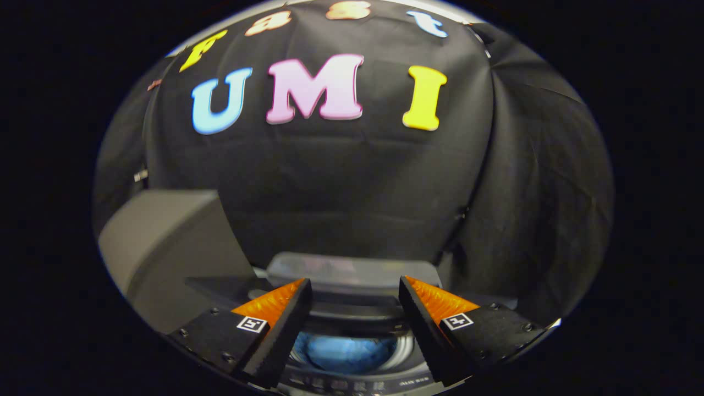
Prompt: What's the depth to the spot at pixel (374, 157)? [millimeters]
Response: approximately 506 mm

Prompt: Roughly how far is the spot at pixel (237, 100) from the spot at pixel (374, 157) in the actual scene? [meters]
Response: approximately 0.518 m

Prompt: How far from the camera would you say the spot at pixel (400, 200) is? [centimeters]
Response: approximately 57.8 cm

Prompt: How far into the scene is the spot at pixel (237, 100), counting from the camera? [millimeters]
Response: approximately 378 mm

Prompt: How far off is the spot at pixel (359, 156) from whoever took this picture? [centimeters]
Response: approximately 50.4 cm

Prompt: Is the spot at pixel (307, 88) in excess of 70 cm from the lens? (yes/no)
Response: no

